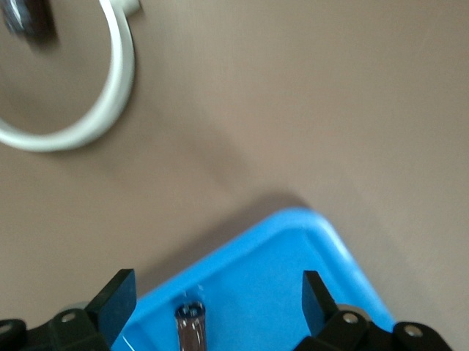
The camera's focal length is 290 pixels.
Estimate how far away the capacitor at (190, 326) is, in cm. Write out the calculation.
True span ≈ 2.5 cm
Edge pixels: (177, 326), (205, 326)
Span in pixels = 205 - 177 = 28 px
Distance from the camera = focal length × true span / span in pixels = 290 × 2.5 / 28 = 25.9 cm
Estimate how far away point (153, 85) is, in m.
0.255
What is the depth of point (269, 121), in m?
0.254
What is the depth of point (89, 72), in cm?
25.7
